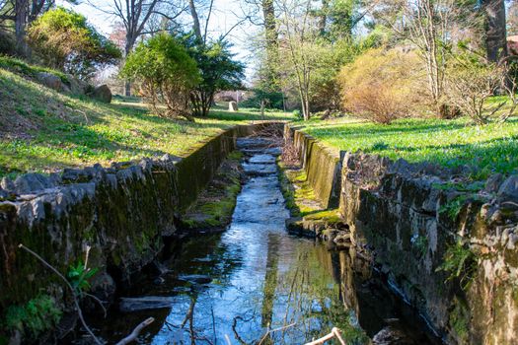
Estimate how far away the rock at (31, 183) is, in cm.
530.9
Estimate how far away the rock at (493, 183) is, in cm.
487.9
